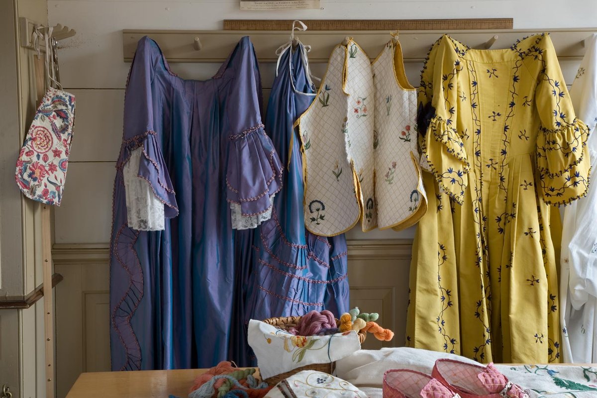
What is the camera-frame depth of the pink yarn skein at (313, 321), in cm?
120.0
